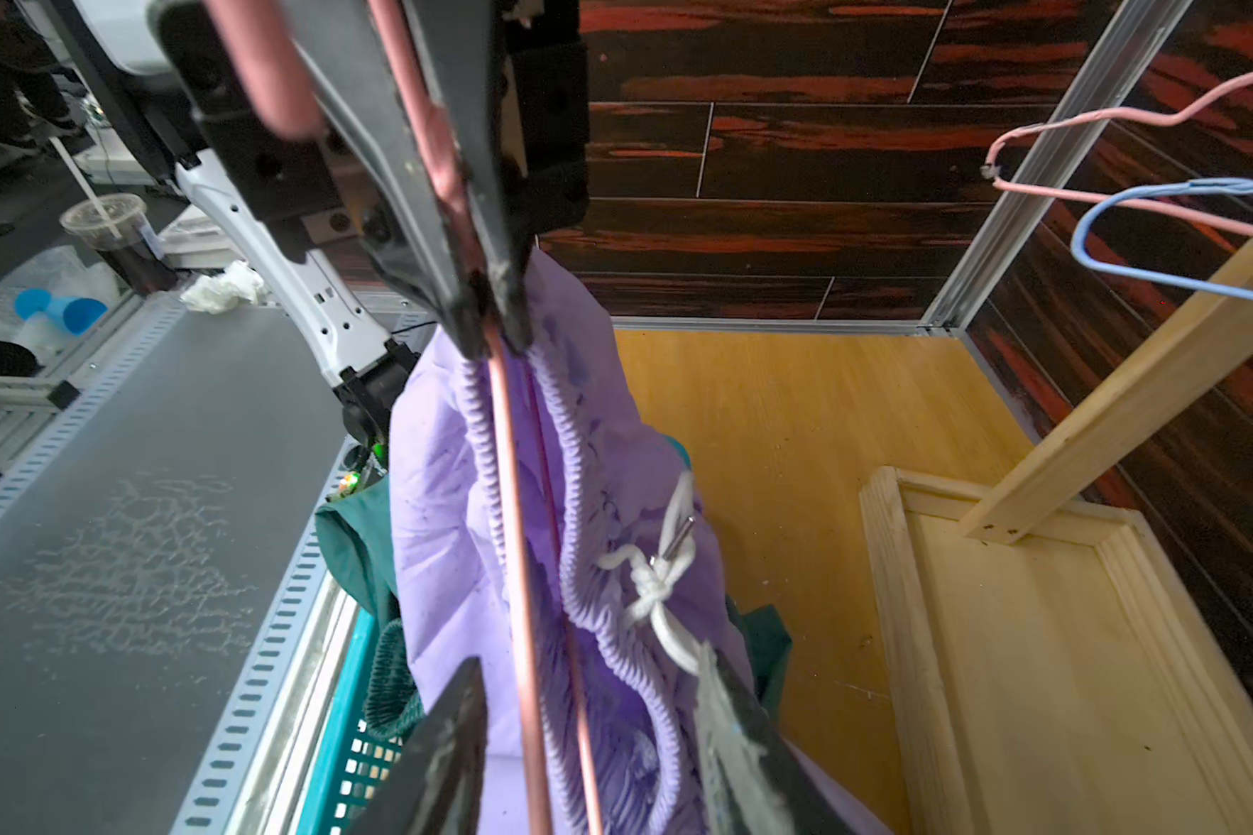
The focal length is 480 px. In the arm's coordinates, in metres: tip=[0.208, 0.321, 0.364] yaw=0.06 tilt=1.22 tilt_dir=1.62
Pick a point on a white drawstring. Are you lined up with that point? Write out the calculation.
White drawstring: pixel (682, 650)
Going straight down, the gripper lands at: (576, 830)
Gap right in the picture ≈ 0.031 m
Gap up in the picture ≈ 0.021 m
Picture right, in the arm's axes = (cos(yaw), sin(yaw)) = (cos(0.06), sin(0.06)) = (0.998, 0.060)
Picture up, in the arm's axes = (-sin(yaw), cos(yaw)) = (-0.060, 0.998)
Move = gap right × picture right + gap up × picture up = 0.031 × (0.998, 0.060) + 0.021 × (-0.060, 0.998) = (0.030, 0.023) m
Target = tip + move = (0.208, 0.321) + (0.030, 0.023) = (0.238, 0.344) m
Distance to move = √(0.030² + 0.023²) = 0.038 m
Lined up (within 0.02 m)? 0.038 ≥ 0.02, so no
